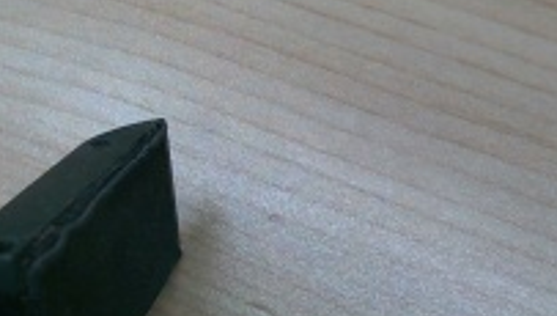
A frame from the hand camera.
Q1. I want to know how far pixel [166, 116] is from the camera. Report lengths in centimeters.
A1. 12.0cm

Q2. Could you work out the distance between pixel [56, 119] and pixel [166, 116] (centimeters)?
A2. 2.1cm

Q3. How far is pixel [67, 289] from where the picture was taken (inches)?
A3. 2.6in

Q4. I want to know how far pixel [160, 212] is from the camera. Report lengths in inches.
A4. 3.4in

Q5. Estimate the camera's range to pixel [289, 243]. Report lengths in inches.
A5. 4.2in

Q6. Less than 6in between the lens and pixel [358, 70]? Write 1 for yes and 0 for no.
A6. 1

